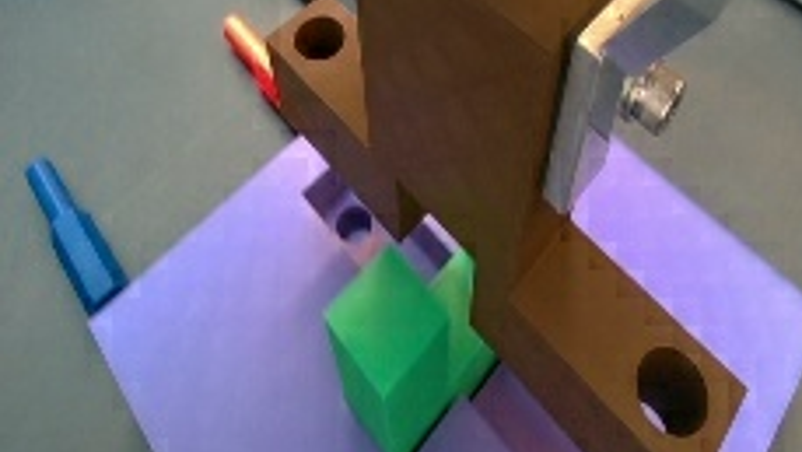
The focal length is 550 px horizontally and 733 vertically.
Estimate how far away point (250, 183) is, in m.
0.270
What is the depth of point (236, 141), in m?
0.354
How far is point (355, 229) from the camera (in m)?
0.291
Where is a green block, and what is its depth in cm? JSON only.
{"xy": [386, 331], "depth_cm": 17.7}
